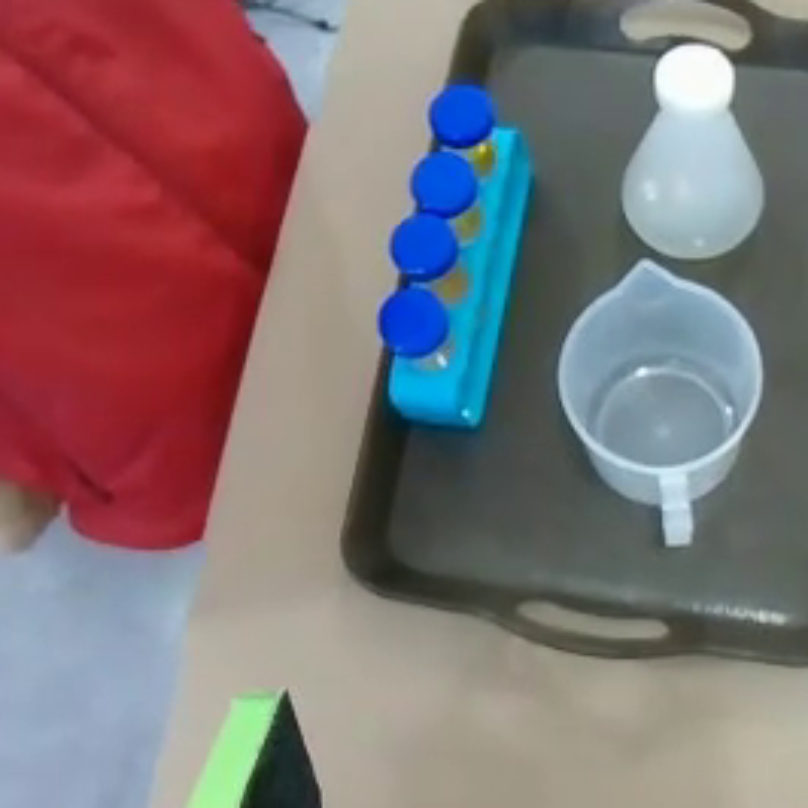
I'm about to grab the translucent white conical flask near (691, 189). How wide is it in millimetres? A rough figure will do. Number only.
61
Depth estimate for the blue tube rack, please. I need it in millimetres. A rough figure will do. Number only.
589
